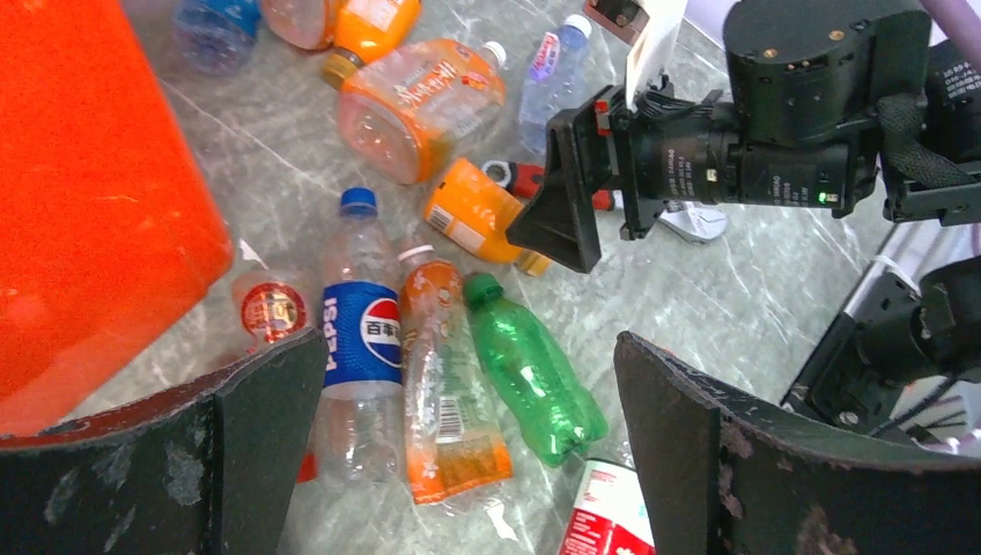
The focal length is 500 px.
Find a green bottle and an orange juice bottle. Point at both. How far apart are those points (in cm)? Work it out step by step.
Green bottle: at (550, 401), depth ≈ 35.8 cm
Orange juice bottle: at (420, 103), depth ≈ 45.5 cm
Gap across the image ≈ 27.0 cm
Depth gap = 45.5 − 35.8 = 9.7 cm
Straight-line distance = √(gap across the image² + depth gap²) = √(27.0² + 9.7²) = 28.7 cm
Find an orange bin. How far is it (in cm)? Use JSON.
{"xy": [117, 243], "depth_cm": 28.3}
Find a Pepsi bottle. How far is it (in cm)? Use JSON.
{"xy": [359, 438], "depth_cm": 32.9}
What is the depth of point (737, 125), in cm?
26.7
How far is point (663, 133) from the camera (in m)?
0.290
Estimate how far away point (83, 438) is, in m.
0.067
